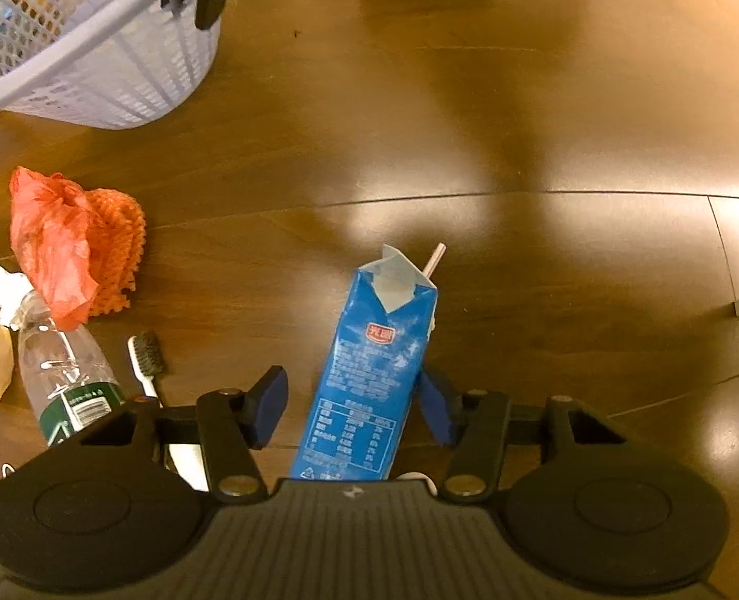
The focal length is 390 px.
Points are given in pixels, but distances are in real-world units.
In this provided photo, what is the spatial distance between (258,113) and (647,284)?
300 millimetres

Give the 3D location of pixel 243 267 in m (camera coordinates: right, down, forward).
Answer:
(-0.077, -0.019, 0.230)

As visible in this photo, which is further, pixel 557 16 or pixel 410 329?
pixel 557 16

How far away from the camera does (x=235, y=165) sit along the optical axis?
0.25 meters

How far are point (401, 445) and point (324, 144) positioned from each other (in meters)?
0.20

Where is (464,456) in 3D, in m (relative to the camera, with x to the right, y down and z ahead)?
(0.019, 0.031, 0.072)

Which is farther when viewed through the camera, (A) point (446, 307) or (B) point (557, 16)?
(B) point (557, 16)

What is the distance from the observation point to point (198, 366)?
217 mm

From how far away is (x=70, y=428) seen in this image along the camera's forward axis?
149 millimetres

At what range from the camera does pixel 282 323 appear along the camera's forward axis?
22.0 centimetres

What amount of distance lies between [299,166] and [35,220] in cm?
17.9

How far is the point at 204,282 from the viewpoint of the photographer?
0.23 meters

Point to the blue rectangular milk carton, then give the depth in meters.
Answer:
(371,372), 0.149 meters

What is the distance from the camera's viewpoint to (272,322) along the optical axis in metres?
0.22

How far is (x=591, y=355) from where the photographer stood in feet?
0.66

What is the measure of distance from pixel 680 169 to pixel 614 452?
0.953ft

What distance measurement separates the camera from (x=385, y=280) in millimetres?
155

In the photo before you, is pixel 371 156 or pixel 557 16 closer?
pixel 371 156
